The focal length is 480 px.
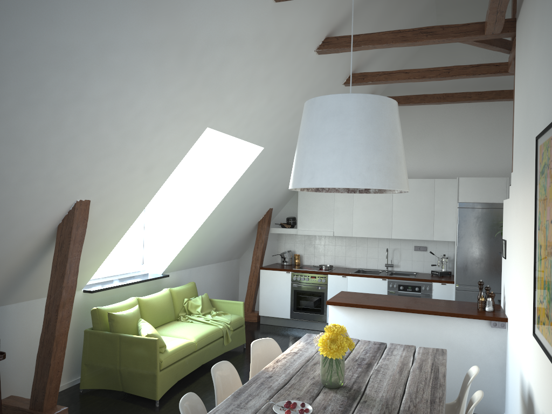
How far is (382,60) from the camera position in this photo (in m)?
6.69

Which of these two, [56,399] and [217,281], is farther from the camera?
[217,281]

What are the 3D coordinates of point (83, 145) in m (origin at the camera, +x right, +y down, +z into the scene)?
(-1.36, -0.43, 3.37)

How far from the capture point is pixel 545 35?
2832 mm

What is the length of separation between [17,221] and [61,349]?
117 cm

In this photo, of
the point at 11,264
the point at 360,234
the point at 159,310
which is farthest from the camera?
the point at 360,234

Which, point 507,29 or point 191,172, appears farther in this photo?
point 191,172

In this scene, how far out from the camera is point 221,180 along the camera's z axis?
6.00 meters

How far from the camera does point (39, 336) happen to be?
4429mm

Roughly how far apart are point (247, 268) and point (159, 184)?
4.23m

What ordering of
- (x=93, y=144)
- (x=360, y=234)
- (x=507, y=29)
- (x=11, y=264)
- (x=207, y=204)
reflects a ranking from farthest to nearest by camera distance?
(x=360, y=234) → (x=207, y=204) → (x=507, y=29) → (x=11, y=264) → (x=93, y=144)

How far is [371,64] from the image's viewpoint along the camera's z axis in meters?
6.49

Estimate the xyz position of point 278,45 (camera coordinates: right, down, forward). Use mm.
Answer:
(27, -1473, 4363)

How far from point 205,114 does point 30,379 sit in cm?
288

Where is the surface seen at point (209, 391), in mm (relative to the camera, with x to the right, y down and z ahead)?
(-665, 1845, 4777)

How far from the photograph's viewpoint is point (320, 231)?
759 centimetres

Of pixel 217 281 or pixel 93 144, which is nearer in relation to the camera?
pixel 93 144

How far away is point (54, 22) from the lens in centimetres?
252

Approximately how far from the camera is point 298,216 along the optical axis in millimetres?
7744

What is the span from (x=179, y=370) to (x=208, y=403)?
508 millimetres

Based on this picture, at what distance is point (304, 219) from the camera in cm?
771

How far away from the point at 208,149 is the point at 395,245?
11.4 feet

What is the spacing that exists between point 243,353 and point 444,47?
18.0ft
